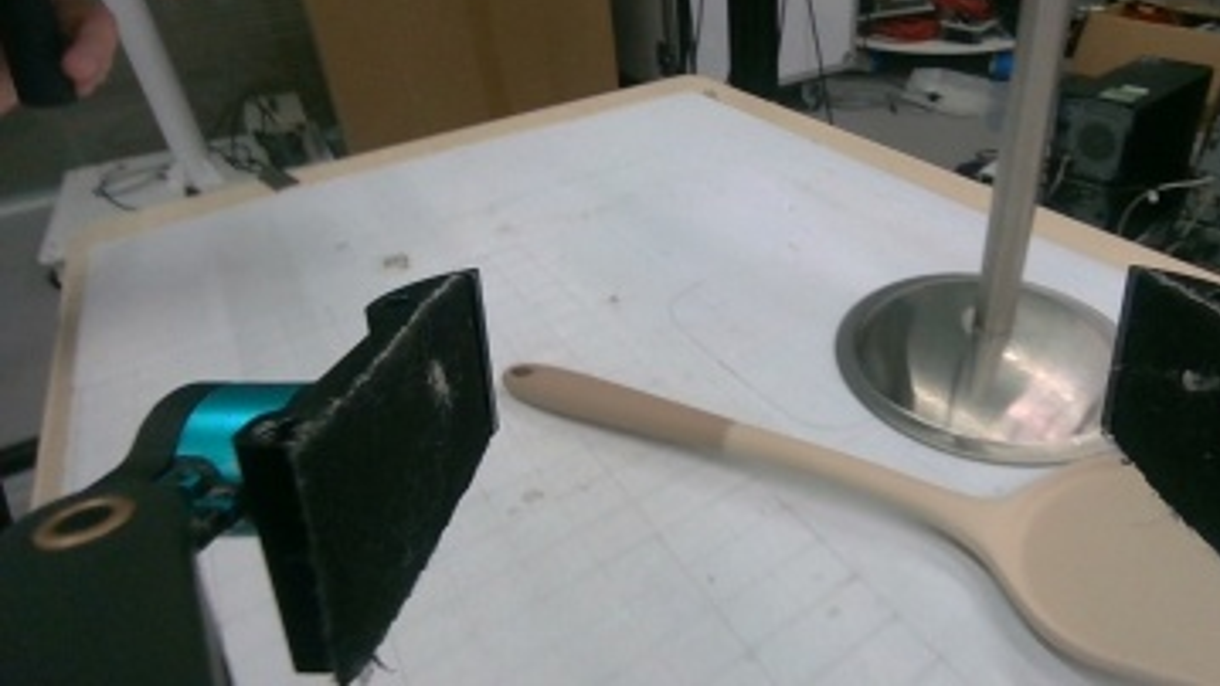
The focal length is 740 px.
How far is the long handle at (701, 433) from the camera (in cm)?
32.5
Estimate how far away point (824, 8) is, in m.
2.47
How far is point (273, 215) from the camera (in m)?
0.54
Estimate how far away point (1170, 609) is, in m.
0.24
